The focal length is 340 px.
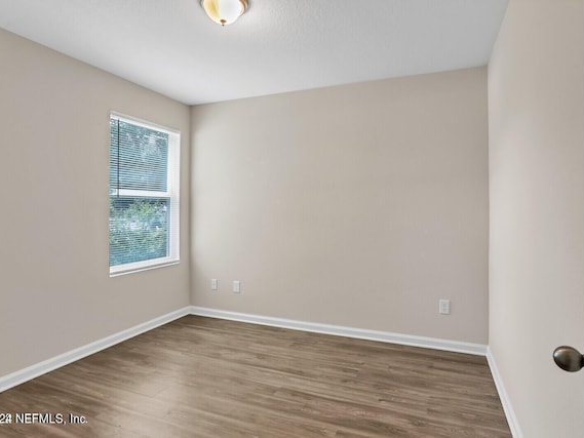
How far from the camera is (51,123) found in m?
2.75

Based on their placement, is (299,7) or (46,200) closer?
(299,7)

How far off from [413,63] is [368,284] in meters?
2.04

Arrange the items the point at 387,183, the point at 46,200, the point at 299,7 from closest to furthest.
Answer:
the point at 299,7 → the point at 46,200 → the point at 387,183

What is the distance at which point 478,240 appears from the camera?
116 inches

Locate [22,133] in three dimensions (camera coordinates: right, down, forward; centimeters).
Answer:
(-196, -62, 257)

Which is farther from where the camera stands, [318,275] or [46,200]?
[318,275]

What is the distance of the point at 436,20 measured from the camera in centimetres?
226

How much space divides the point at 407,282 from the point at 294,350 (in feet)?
4.01

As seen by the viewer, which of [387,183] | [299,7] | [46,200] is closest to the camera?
[299,7]

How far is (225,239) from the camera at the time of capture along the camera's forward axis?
4031mm

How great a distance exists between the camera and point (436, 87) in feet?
10.1

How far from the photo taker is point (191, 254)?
426 centimetres

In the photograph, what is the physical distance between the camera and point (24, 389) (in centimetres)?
246

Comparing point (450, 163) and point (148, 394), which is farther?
point (450, 163)

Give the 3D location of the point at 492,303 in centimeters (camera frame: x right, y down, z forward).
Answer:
(162, 68, 273)

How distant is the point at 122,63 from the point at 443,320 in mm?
3618

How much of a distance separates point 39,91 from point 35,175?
64cm

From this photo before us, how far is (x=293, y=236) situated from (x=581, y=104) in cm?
286

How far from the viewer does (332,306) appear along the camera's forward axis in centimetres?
350

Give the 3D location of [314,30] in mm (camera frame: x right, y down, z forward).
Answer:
(160, -1318, 2401)

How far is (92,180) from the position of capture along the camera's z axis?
309cm

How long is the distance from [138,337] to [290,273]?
1.64m
